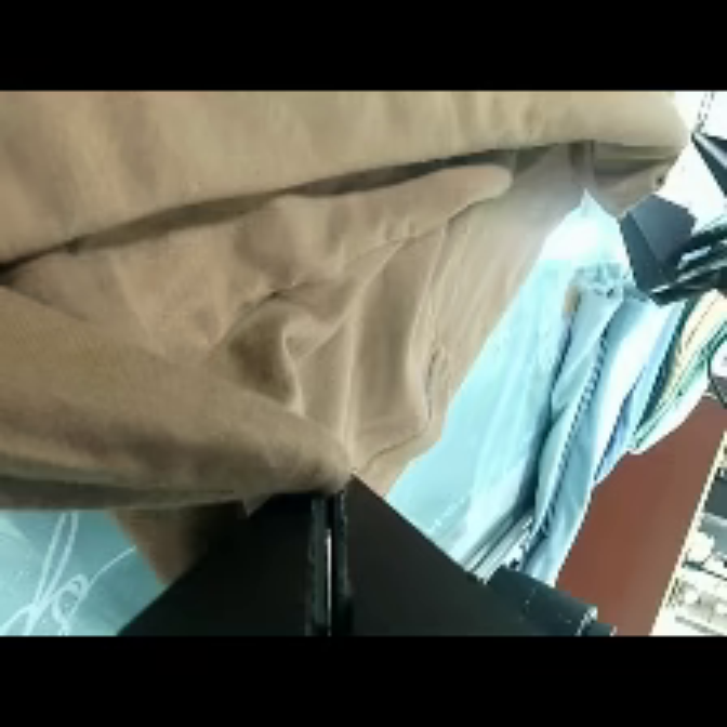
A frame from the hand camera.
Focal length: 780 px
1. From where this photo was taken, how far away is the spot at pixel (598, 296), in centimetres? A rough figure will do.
58 cm
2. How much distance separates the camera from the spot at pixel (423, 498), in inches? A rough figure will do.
17 in
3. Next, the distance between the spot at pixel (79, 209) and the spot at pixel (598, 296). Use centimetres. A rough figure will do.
49 cm
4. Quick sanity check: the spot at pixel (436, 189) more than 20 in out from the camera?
no
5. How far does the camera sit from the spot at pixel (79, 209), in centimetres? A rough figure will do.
15 cm
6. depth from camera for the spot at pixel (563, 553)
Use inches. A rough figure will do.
26 in
